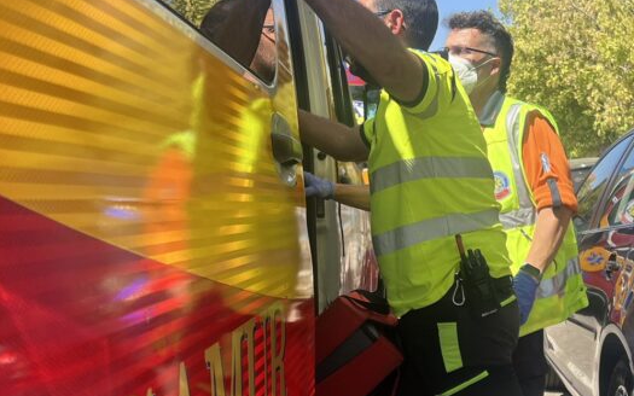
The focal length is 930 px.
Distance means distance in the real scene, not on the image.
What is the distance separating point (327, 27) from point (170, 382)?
3.66ft

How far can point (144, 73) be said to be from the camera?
4.34 feet

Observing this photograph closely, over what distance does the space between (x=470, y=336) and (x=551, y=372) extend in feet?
11.7

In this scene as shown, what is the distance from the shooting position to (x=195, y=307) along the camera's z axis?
1415 mm

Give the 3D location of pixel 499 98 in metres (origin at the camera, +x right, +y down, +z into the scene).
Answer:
(0.66, -0.36, 3.32)

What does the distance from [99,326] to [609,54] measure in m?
22.4

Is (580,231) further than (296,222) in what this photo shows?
Yes

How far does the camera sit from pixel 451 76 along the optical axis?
2335 millimetres

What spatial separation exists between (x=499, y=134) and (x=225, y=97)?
1682 millimetres

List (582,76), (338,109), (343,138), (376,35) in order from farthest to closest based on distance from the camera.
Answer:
(582,76) → (338,109) → (343,138) → (376,35)

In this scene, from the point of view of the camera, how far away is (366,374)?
8.31 ft

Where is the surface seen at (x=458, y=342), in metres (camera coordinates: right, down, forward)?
(0.36, 0.36, 2.31)

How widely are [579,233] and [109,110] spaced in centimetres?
389

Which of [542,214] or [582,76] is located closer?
[542,214]

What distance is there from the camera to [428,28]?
8.30 ft

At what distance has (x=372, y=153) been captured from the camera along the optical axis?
2467mm

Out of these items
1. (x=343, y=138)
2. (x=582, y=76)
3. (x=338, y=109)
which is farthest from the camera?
(x=582, y=76)

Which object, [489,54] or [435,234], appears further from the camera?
[489,54]

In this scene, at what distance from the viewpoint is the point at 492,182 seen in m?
2.42

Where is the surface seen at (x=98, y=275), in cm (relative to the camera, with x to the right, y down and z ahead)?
(-25, 9, 109)

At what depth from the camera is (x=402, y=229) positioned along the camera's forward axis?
7.82 ft

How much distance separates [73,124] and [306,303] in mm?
1316

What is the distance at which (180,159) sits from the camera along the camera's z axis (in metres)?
1.42
